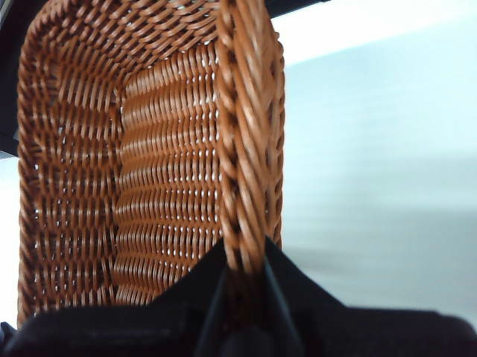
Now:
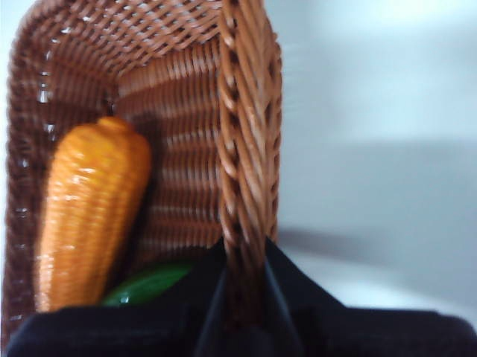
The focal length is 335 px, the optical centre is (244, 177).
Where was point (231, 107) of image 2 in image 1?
moved
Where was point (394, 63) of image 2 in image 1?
[354, 208]
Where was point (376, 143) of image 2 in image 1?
[339, 256]
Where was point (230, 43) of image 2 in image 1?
moved
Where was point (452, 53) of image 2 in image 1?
[387, 208]
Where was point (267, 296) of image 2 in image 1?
on the gripper
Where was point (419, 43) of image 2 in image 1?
[370, 198]
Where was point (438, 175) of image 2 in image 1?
[372, 283]
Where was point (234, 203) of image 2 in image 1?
moved
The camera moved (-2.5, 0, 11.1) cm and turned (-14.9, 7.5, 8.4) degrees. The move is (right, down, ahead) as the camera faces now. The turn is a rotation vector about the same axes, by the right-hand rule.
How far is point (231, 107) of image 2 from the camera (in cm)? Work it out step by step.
Same point in image 1: it moved, so can't triangulate
Depth by eye ~ 11.3 cm
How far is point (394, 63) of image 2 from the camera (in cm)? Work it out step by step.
Same point in image 1: (354, 208)
Lens distortion: small
With the camera's turn undone = (354, 208) rotated by (14.9, -7.5, -8.4) degrees = (305, 108)
Disparity in x = 305 - 394 = -89 px
Pixels from centre = 305 - 244 = 61 px
Depth = (focal length * move right - pixels from centre * move ahead) / disparity = (335 * (-2.5) - 61 * 11.1) / (-89) = (-837.5 - 677.1) / (-89) = -1514.6 / (-89) = 17.0 cm
